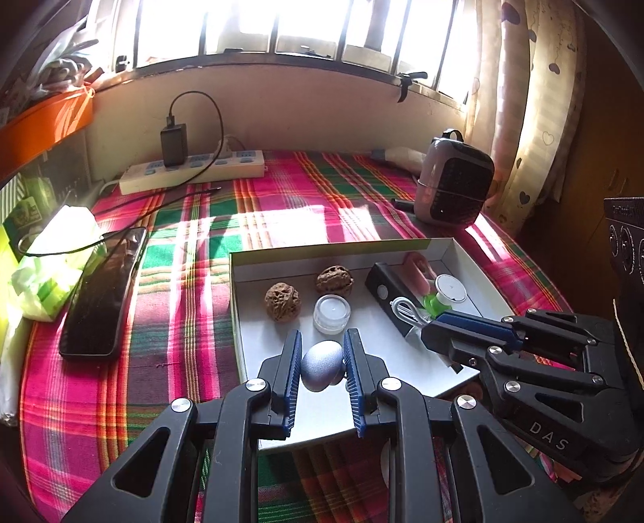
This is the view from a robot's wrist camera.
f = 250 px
Prompt: Hey, which is nearer the camera, the point at (115,205) or the point at (432,393)?
Response: point at (432,393)

Prompt: Which of the two, the point at (117,274) or the point at (178,249), is further from the camera?
Response: point at (178,249)

Prompt: Depth of the point at (252,130) from the viewer? Report lengths in mm.
Response: 430

